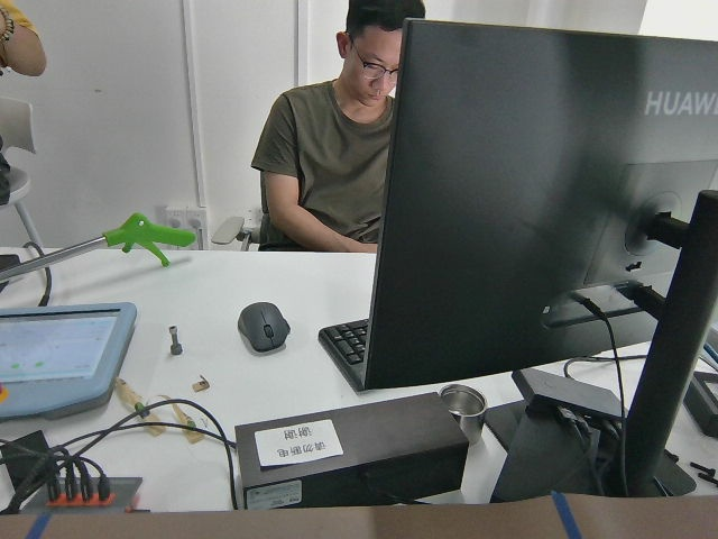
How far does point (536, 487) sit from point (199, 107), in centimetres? Around 196.6 centimetres, point to point.
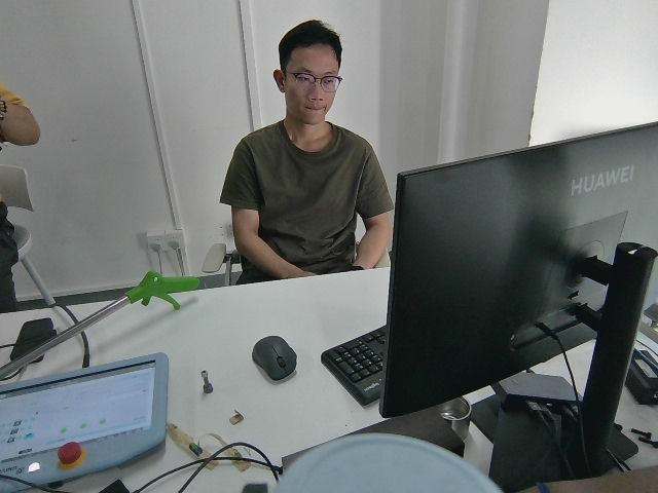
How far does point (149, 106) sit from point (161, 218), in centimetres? Around 52.4 centimetres, point to point.
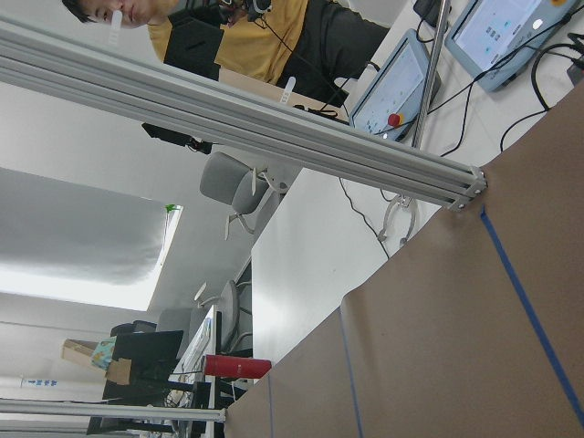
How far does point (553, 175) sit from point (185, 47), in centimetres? Around 88.3 centimetres, point to point.
